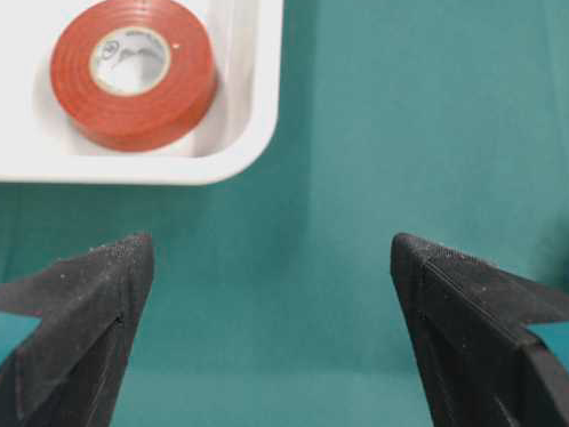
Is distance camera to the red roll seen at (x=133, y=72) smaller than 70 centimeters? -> Yes
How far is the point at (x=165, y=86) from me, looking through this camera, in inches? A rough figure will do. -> About 12 inches
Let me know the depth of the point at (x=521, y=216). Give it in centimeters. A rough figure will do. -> About 30 centimeters
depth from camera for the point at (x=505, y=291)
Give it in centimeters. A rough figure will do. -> About 12 centimeters
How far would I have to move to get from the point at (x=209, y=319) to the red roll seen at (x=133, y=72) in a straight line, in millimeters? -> About 124 millimeters
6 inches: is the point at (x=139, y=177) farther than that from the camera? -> Yes
